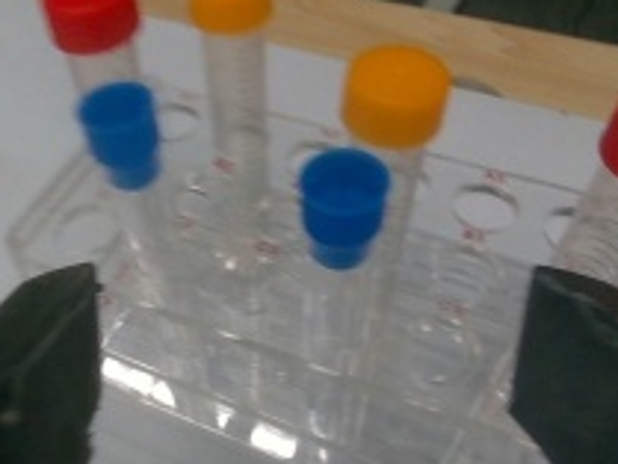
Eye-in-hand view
From the camera, how far is point (107, 450), in millimetres? Reply in plain English. 199mm from the camera.
From the camera, how far is point (63, 217), in millimetres? Reply in plain English. 172mm from the camera.
From the camera, how far is point (235, 435), in millimetres? Reply in plain English. 204mm from the camera.
From the camera, how far is point (480, 362), in millimetres? Reply in plain English. 146mm from the camera.
From the camera, how far is point (238, 119), in millimetres? Reply in plain English. 179mm from the camera.
From the camera, how far is point (495, 110), in millimetres? Reply in plain English. 317mm from the camera.
Can you tell how far point (267, 220) is from the camera, in millimetres? Reply in plain English. It's roughly 174mm from the lens.
